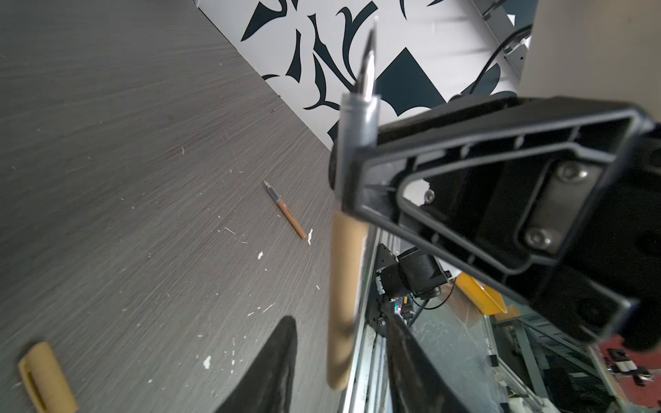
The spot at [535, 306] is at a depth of 8.4 cm.
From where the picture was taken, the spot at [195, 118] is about 39.8 cm away.
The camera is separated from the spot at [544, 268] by 7.8 cm.
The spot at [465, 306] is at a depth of 75.7 cm.
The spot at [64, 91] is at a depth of 28.5 cm.
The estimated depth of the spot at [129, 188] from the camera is 28.2 cm.
